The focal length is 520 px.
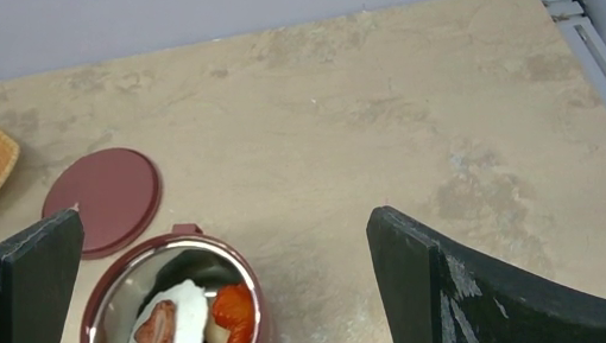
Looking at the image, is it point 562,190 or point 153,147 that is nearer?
point 562,190

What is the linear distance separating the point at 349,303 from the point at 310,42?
0.37 meters

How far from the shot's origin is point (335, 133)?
0.62 meters

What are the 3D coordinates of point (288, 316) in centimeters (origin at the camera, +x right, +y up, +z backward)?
(-1.6, -13.4, -49.1)

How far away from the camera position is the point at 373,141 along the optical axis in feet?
1.99

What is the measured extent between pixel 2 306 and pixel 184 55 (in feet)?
2.23

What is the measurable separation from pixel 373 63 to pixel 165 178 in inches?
12.05

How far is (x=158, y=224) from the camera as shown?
0.57m

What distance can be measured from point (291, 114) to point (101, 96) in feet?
0.94

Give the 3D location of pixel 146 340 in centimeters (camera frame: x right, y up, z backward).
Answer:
(-12.7, -13.7, -41.3)

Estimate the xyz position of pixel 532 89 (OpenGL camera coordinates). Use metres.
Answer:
(0.253, 0.092, -0.607)

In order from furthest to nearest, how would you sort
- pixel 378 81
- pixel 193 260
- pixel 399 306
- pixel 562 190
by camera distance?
pixel 378 81 → pixel 562 190 → pixel 193 260 → pixel 399 306

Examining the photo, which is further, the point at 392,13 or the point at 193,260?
the point at 392,13

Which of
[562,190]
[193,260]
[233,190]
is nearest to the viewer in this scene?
[193,260]

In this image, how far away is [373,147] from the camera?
0.60m

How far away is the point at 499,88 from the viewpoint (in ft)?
2.03

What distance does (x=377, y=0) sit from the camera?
2.153 feet

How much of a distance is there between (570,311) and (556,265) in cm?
45.7

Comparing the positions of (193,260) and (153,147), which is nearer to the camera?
(193,260)

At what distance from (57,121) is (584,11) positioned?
0.71m

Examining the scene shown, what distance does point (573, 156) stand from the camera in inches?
21.86

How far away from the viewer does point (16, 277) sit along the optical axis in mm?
96

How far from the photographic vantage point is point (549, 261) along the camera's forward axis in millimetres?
494
